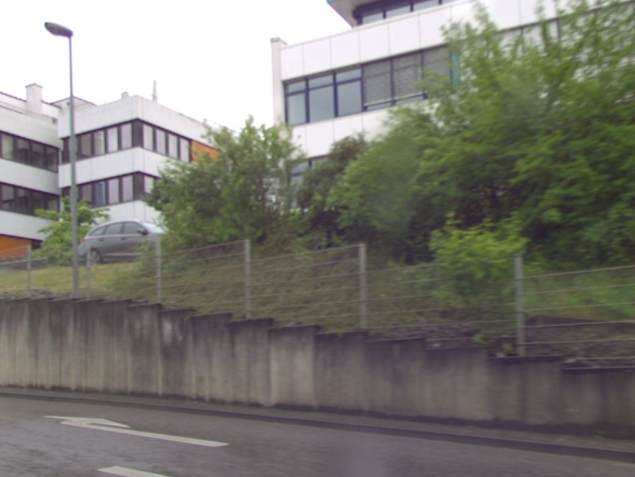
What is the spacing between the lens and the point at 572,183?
1136 centimetres

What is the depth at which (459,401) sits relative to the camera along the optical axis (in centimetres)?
942

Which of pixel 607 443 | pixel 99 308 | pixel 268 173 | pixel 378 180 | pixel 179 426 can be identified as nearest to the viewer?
pixel 607 443

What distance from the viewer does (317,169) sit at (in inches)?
599

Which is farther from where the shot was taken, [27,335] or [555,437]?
[27,335]

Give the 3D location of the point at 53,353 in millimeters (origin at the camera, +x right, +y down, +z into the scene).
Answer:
(-5822, 2457, 16241)

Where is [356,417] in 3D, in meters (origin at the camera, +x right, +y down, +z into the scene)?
(0.56, 2.48, 10.42)

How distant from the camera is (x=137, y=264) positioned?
56.9 ft

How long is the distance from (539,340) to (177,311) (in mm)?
7116

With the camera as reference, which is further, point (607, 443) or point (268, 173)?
point (268, 173)

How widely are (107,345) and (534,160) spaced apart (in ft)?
29.5

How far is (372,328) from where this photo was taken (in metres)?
10.8

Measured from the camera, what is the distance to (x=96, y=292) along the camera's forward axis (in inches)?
626

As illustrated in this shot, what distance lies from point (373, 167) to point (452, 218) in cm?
182

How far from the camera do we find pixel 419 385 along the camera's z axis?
9.84m

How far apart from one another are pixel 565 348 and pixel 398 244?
4.89 m

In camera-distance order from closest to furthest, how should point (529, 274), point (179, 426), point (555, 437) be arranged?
point (555, 437) < point (529, 274) < point (179, 426)

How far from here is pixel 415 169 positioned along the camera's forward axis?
508 inches

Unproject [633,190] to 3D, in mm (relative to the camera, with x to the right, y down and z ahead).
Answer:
(4928, -710, 11562)

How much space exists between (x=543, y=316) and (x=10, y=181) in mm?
43836

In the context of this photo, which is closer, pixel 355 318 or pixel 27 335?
pixel 355 318

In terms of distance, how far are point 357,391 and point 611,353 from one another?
3.64 metres

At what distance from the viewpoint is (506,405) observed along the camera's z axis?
29.4 feet
